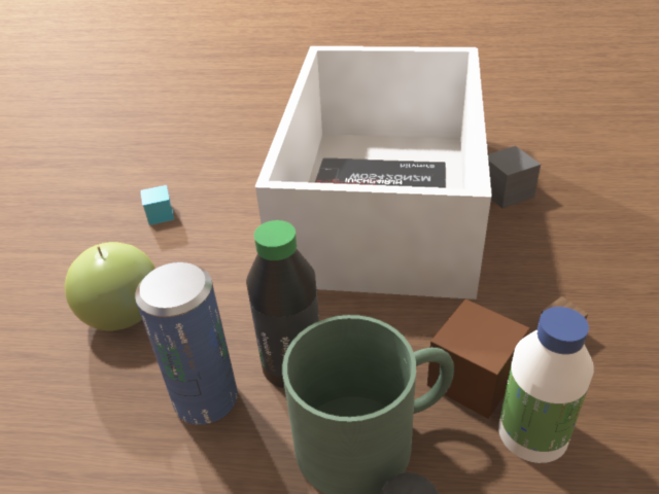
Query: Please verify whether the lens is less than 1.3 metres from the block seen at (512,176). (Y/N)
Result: Y
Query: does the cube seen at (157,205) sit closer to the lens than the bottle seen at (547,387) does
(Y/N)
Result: N
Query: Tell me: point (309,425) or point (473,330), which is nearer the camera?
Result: Point (309,425)
